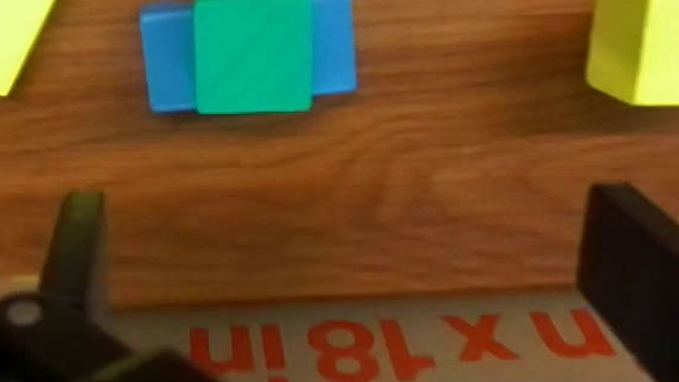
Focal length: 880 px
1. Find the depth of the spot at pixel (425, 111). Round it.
30 cm.
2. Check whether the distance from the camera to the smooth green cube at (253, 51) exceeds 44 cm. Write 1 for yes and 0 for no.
0
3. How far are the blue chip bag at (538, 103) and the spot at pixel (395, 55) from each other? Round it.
Blue chip bag not visible.
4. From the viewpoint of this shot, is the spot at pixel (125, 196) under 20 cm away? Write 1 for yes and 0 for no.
0
